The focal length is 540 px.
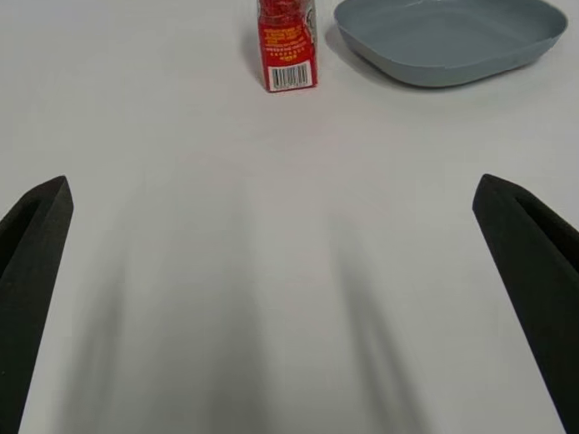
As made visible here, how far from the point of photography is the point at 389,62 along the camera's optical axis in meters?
0.35

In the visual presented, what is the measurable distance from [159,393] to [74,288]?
73 mm

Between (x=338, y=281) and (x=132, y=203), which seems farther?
(x=132, y=203)

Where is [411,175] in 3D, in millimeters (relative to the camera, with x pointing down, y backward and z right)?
(-22, -290, 63)

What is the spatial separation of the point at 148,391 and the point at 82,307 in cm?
5.6

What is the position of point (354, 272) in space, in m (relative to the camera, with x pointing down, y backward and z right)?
(0.025, -0.242, 0.028)

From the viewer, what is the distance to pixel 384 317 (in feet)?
0.73

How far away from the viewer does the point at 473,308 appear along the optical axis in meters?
0.22

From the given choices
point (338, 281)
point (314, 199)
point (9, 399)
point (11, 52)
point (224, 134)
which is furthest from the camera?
point (11, 52)

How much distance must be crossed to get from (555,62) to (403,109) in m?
0.12

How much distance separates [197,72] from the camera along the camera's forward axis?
1.278 ft

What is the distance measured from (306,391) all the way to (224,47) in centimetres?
29.9

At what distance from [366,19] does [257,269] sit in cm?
25.4

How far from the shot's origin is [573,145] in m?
0.30

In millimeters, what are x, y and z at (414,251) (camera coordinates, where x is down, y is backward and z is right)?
(15, -250, 56)

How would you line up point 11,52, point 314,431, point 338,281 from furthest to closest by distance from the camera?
point 11,52 → point 338,281 → point 314,431

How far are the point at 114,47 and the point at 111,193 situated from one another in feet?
0.64

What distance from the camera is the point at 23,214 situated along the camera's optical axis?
101 mm

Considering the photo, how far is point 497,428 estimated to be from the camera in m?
0.19

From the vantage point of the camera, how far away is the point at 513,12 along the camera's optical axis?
0.40 meters

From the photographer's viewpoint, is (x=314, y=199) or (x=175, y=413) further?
(x=314, y=199)

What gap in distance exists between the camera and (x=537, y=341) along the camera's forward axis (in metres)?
0.10

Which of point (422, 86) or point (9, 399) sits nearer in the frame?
point (9, 399)
